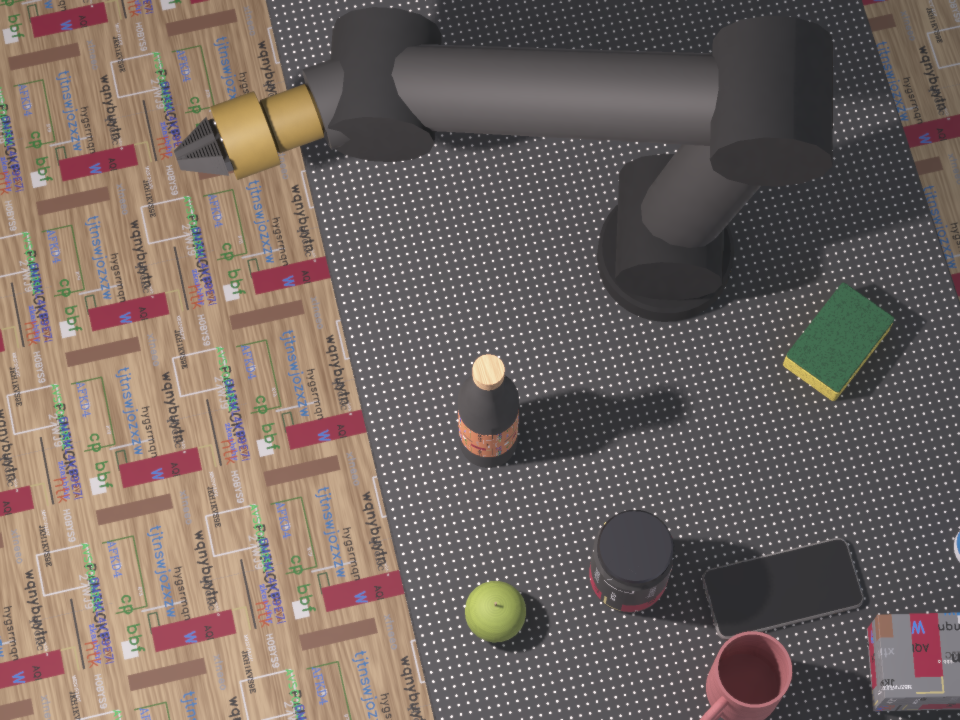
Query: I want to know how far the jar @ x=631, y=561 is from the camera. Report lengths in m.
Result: About 2.25 m
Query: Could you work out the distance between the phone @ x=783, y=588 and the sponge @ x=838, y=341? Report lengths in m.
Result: About 0.26 m
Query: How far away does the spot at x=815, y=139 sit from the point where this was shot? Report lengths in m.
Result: About 2.04 m
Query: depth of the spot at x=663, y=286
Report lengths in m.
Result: About 2.39 m
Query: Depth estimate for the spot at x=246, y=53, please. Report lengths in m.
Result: About 3.29 m
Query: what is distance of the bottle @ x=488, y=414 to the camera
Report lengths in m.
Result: About 2.26 m
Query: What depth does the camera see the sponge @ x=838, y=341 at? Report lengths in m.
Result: About 2.41 m
